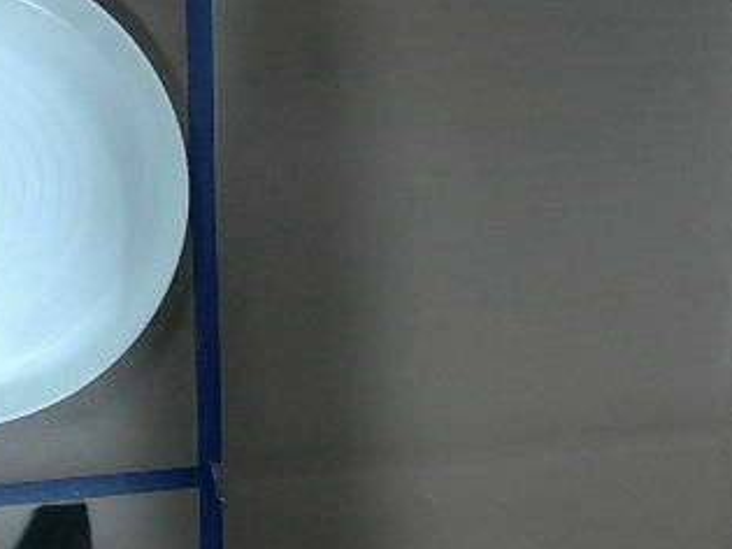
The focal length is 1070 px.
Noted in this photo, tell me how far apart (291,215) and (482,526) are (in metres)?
0.171

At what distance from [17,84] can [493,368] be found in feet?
0.758

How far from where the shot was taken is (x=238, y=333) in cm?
44.4

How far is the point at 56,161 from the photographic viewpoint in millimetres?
403

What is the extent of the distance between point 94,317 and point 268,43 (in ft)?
0.421

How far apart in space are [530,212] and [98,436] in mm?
202

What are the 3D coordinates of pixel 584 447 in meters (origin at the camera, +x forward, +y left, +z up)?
(0.496, -0.097, -0.077)

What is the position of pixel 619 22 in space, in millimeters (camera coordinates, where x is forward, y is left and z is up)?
(439, -104, 103)

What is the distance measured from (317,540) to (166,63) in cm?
21.7

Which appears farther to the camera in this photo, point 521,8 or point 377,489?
point 377,489

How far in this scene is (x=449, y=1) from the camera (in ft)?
1.383

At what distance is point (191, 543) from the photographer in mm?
467

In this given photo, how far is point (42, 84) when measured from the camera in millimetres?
393

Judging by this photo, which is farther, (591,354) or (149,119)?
(591,354)

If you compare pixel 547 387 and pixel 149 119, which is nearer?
pixel 149 119

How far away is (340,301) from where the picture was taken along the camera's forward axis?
1.475ft

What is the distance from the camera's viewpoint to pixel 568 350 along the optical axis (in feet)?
1.573

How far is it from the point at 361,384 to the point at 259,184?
0.099m

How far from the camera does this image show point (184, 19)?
401 millimetres

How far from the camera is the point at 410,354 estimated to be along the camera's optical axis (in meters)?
0.463

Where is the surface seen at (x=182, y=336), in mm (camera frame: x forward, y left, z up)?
(438, 75, -25)
